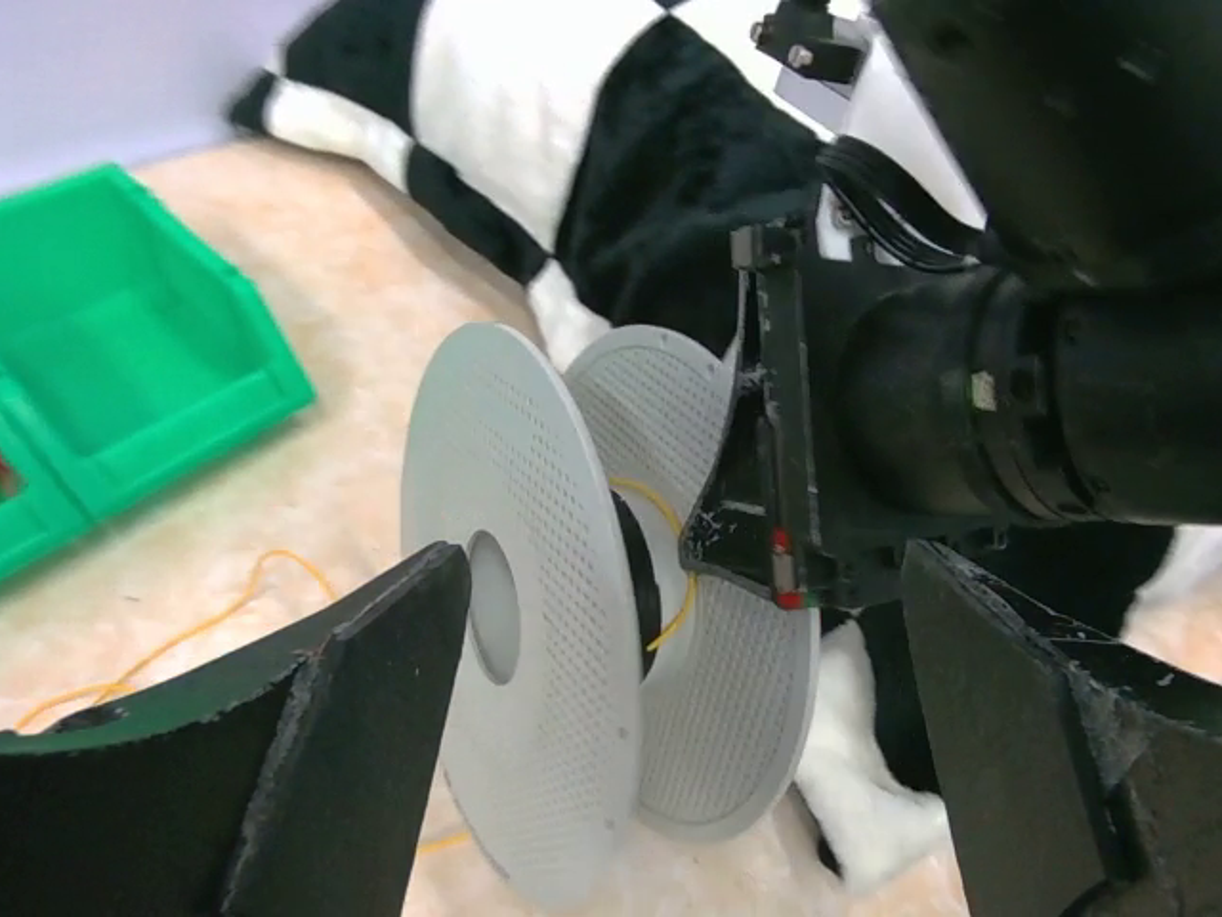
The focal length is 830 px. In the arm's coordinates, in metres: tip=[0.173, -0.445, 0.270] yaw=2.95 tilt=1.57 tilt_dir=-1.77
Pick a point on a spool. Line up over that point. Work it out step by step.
Spool: at (520, 612)
Spot straight below the gripper: (637, 735)
Offset right in the picture ≈ -0.036 m
Offset up in the picture ≈ 0.050 m
Picture right, in the arm's axes = (cos(yaw), sin(yaw)) = (cos(2.95), sin(2.95)) = (-0.982, 0.190)
Picture up, in the arm's axes = (-sin(yaw), cos(yaw)) = (-0.190, -0.982)
Move = offset right × picture right + offset up × picture up = -0.036 × (-0.982, 0.190) + 0.050 × (-0.190, -0.982) = (0.026, -0.056) m
Goal = tip + move = (0.173, -0.445) + (0.026, -0.056) = (0.199, -0.501) m
Distance to move = √(0.026² + (-0.056)²) = 0.062 m
Lined up to begin with (within 0.02 m)? 0.062 ≥ 0.02, so no
